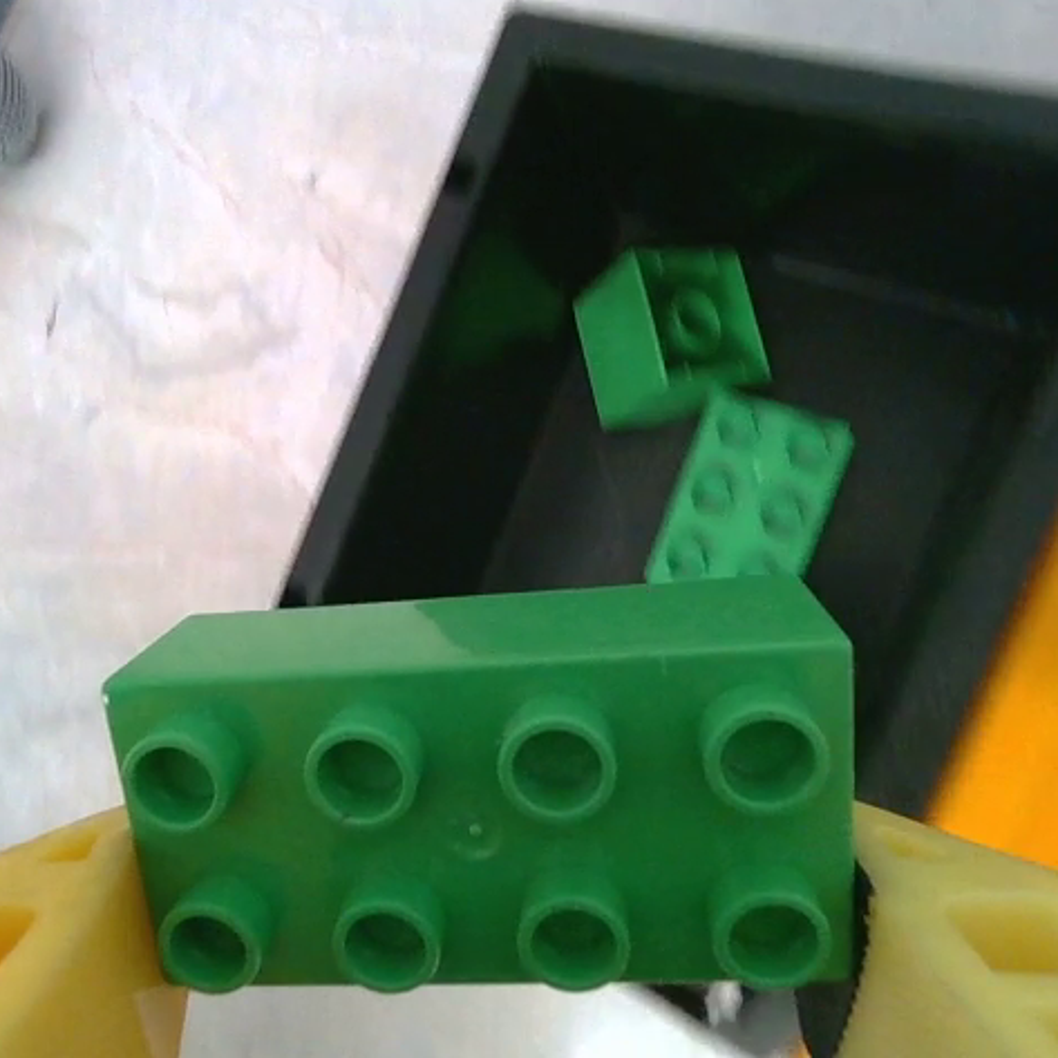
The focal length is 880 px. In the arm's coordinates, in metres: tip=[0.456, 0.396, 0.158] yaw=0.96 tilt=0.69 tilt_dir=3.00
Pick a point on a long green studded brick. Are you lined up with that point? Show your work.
Long green studded brick: pixel (482, 779)
Going straight down, the gripper lands at: (489, 855)
Error right in the picture ≈ 0.007 m
Error up in the picture ≈ 0.011 m
Picture right, in the arm's axes = (cos(yaw), sin(yaw)) = (cos(0.96), sin(0.96)) = (0.574, 0.819)
Picture up, in the arm's axes = (-sin(yaw), cos(yaw)) = (-0.819, 0.574)
Move = error right × picture right + error up × picture up = 0.007 × (0.574, 0.819) + 0.011 × (-0.819, 0.574) = (-0.005, 0.012) m
New position = tip + move = (0.456, 0.396) + (-0.005, 0.012) = (0.451, 0.408) m
Length of the move = √((-0.005)² + 0.012²) = 0.013 m
Lined up (within 0.02 m)? 0.013 < 0.02, so yes
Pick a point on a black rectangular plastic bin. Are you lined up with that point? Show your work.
Black rectangular plastic bin: pixel (408, 421)
Going straight down, the gripper lands at: (489, 855)
Error right in the picture ≈ -0.040 m
Error up in the picture ≈ 0.067 m
Picture right, in the arm's axes = (cos(yaw), sin(yaw)) = (cos(0.96), sin(0.96)) = (0.574, 0.819)
Picture up, in the arm's axes = (-sin(yaw), cos(yaw)) = (-0.819, 0.574)
Move = error right × picture right + error up × picture up = -0.040 × (0.574, 0.819) + 0.067 × (-0.819, 0.574) = (-0.078, 0.006) m
New position = tip + move = (0.456, 0.396) + (-0.078, 0.006) = (0.378, 0.402) m
Length of the move = √((-0.078)² + 0.006²) = 0.078 m
Lined up (within 0.02 m)? 0.078 ≥ 0.02, so no
